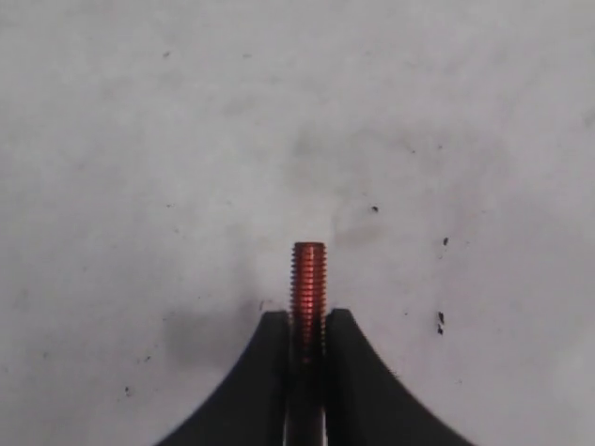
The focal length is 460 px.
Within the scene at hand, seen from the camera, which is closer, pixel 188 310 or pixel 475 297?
pixel 188 310

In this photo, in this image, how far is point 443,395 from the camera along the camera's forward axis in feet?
0.776

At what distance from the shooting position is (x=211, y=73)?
0.546 feet

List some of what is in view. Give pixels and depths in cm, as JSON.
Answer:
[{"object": "copper-red threaded metal bolt", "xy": [307, 280], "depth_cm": 10.5}]

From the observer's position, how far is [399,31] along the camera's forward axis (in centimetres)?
17.6

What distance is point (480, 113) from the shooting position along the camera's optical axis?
19.4 centimetres

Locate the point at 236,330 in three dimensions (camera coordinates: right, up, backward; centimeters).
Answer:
(-2.6, -4.6, -20.0)

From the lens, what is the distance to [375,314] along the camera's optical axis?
8.38 inches

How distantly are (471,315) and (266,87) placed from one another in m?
0.146

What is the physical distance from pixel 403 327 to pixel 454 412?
0.203ft

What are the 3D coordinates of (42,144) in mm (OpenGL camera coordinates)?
(-89, 28, -162)

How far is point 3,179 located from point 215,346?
0.339 feet

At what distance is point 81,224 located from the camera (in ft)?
0.567

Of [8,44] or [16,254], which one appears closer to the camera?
[8,44]

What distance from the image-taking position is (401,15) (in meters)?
0.175

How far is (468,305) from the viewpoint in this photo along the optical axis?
0.731ft

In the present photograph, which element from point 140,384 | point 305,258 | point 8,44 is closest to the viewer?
point 305,258

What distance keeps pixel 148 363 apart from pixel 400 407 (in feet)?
0.490
